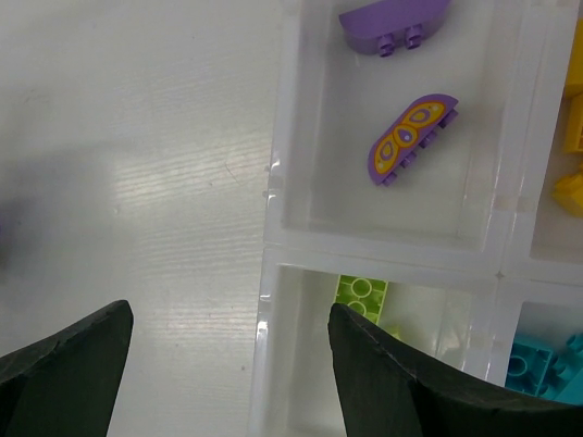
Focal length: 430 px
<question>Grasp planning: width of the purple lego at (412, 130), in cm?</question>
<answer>Best guess: 2.1 centimetres.</answer>
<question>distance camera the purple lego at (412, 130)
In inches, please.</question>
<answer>Roughly 9.6 inches from the viewpoint.</answer>
